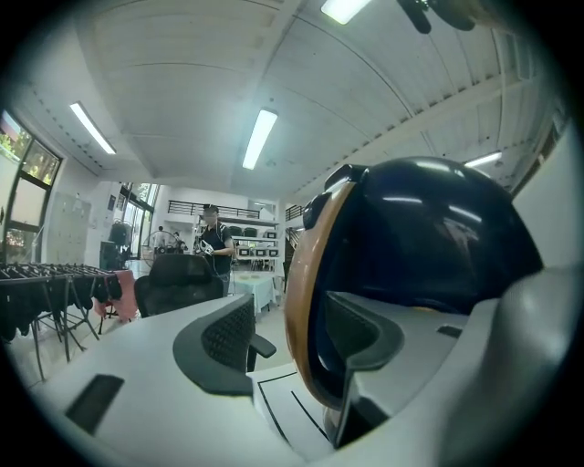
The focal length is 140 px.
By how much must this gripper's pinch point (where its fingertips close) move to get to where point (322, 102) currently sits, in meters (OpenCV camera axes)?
(0.374, -1.558, 1.167)

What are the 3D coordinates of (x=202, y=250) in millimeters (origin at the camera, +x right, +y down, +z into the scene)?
(-996, 248, 1386)

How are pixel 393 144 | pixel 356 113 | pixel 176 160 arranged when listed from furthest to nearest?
pixel 176 160 → pixel 393 144 → pixel 356 113

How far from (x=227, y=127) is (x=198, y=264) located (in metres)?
1.904

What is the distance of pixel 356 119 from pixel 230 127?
1737 mm

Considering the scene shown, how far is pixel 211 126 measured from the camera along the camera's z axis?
1.512 metres

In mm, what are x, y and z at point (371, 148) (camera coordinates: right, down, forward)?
(1336, -1323, 1881)

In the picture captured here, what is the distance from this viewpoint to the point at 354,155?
7.120ft

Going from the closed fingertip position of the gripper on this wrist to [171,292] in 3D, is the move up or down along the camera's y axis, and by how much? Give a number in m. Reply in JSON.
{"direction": "down", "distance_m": 0.284}

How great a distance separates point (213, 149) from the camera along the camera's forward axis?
78.04 inches

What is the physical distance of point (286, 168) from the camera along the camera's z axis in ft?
8.929

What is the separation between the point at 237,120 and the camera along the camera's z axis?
1.505m

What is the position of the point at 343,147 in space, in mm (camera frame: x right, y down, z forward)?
(897, -1378, 2049)

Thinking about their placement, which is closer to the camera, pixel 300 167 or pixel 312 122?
pixel 312 122

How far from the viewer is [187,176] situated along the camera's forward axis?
2.668m

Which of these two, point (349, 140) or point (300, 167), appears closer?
point (349, 140)

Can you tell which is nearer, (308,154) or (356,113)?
(356,113)

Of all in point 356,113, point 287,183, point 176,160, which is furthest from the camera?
point 287,183

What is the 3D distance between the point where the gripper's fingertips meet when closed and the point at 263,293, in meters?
2.264

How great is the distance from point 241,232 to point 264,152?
5.576ft

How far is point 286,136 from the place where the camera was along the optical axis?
6.124ft

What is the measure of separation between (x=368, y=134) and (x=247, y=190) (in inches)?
115.52

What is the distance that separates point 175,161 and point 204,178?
80.1 cm

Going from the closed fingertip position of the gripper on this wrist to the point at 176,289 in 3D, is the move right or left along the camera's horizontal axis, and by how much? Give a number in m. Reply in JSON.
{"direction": "left", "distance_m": 0.617}

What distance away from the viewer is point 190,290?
0.627m

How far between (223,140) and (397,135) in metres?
2.642

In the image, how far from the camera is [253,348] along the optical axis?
529mm
